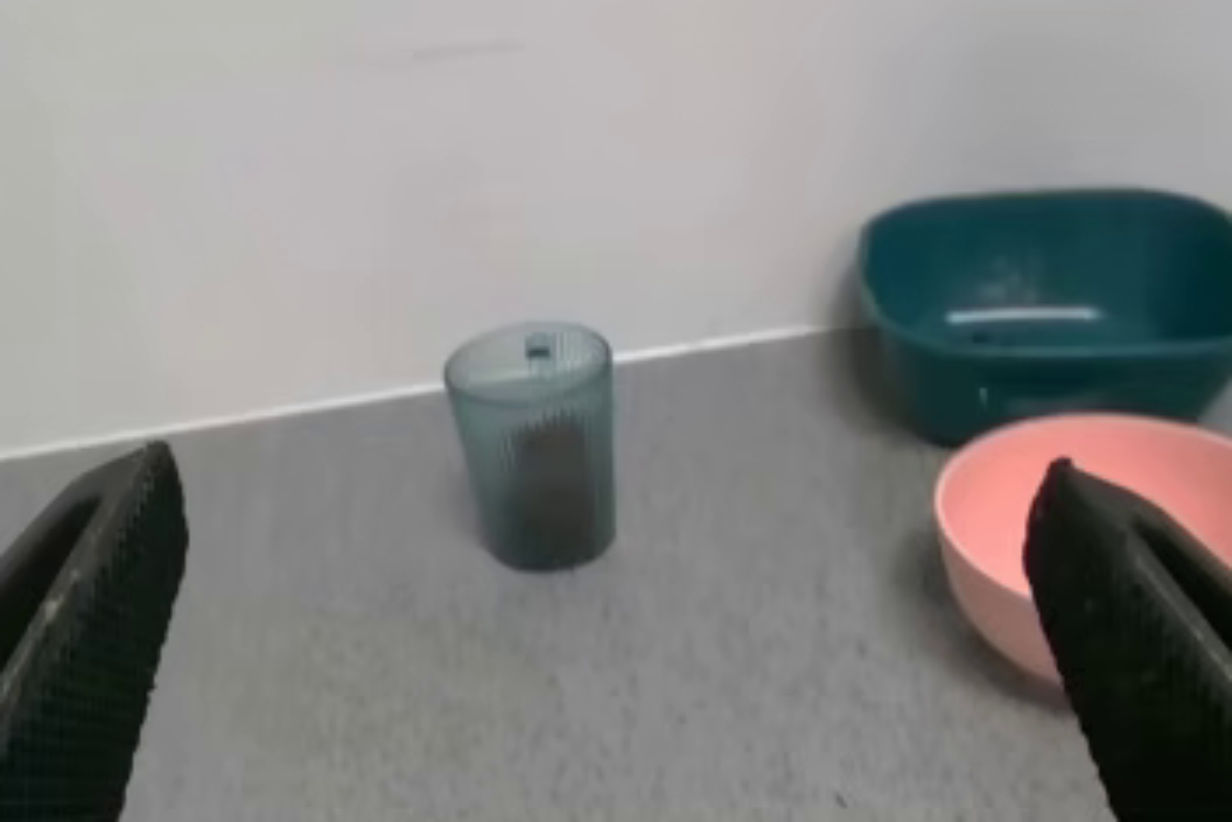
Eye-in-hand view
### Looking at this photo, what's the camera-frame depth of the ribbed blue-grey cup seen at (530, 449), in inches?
About 21.7 in.

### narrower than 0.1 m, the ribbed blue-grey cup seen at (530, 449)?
yes

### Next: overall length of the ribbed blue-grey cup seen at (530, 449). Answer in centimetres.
That's around 12.8 cm.

